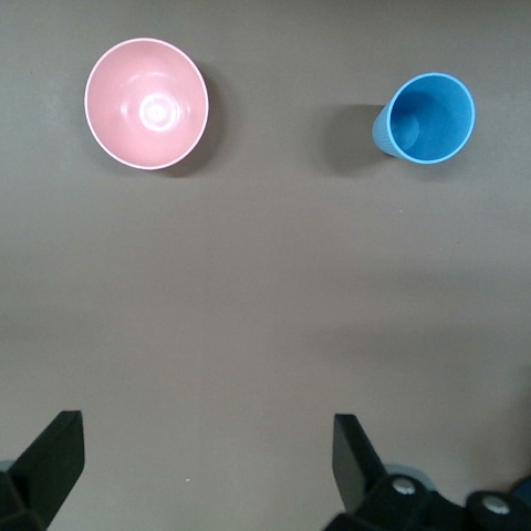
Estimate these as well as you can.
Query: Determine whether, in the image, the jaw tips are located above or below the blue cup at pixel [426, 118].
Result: below
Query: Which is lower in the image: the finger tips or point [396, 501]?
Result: point [396, 501]
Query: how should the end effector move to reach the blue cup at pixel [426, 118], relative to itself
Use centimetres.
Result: right: 22.3, then up: 18.9, then forward: 33.6
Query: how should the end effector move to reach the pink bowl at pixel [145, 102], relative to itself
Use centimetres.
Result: left: 9.7, then up: 21.2, then forward: 36.3
